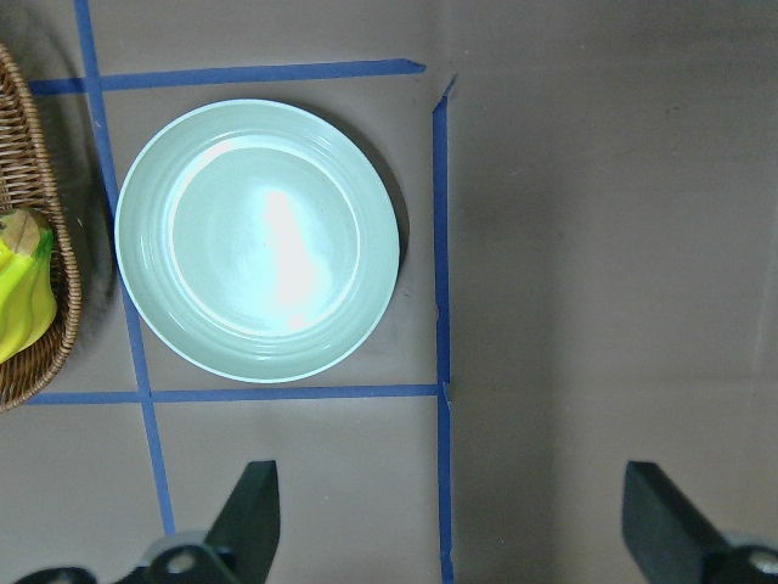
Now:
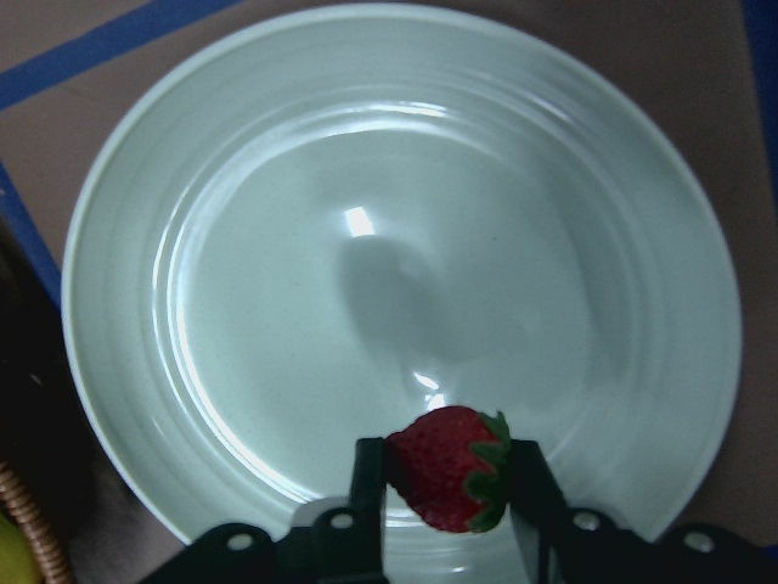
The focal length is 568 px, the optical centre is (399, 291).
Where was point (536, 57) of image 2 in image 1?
[343, 140]
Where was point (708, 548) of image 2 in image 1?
on the gripper
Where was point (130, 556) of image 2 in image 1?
[95, 331]
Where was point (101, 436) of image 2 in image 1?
[118, 248]
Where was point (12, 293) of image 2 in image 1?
[84, 174]
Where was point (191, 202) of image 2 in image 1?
[192, 156]
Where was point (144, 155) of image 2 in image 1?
[180, 131]
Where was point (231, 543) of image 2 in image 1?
on the gripper
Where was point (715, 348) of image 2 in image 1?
[392, 271]
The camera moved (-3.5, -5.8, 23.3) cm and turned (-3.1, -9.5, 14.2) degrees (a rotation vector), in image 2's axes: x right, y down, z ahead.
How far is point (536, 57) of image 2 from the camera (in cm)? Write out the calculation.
In image 1: (343, 140)
Lens distortion: small
With the camera's turn undone = (343, 140) rotated by (3.1, 9.5, -14.2) degrees = (397, 115)
Parallax in x = 397 - 536 = -139 px
Pixels from centre = 397 - 399 = -2 px
Depth = (focal length × move right - pixels from centre × move ahead) / parallax = (568 × (-3.5) - (-2) × 23.3) / (-139) = (-1988 - (-46.6)) / (-139) = -1941.4 / (-139) = 14.0 cm
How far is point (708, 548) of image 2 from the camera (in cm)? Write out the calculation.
In image 1: it moves with the camera, so can't triangulate
Depth by eye ≈ 9.7 cm
